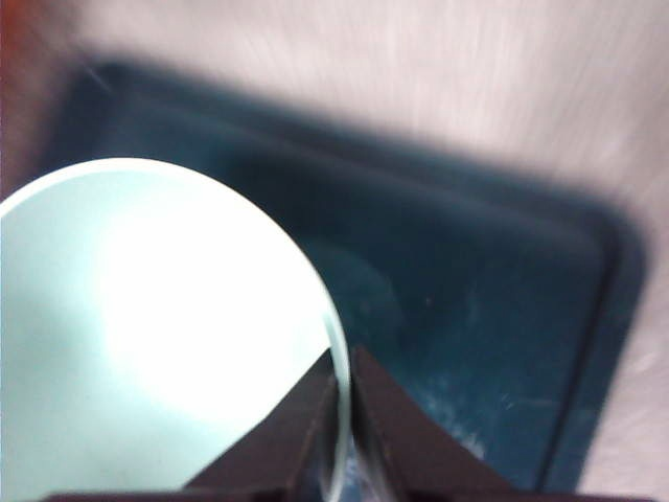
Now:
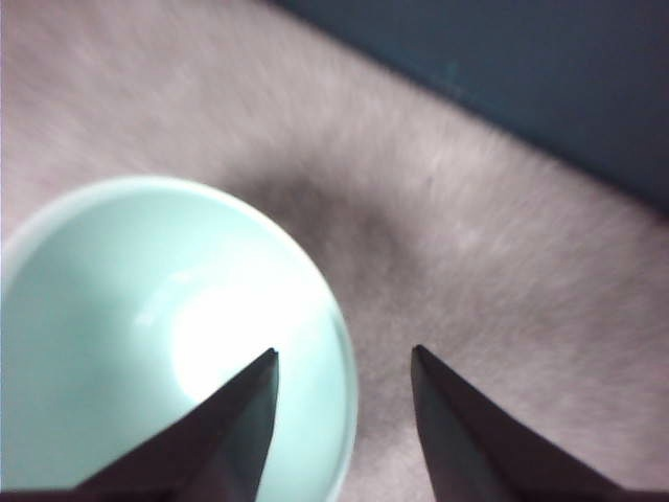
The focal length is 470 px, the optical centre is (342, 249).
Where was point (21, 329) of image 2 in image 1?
out of view
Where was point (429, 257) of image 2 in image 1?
out of view
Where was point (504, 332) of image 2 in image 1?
out of view
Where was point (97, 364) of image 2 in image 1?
out of view
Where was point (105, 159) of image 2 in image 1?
out of view
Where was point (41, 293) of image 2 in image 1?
out of view
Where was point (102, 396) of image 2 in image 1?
out of view
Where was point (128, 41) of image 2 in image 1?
out of view
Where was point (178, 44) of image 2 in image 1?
out of view
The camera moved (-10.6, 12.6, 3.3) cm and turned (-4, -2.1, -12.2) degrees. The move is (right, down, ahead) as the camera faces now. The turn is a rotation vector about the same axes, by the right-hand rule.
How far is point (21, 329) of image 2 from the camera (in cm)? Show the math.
Same point in image 1: out of view, so can't triangulate
Estimated depth ≈ 15.0 cm
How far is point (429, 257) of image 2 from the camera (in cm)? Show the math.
Same point in image 1: out of view, so can't triangulate
Estimated depth ≈ 17.5 cm
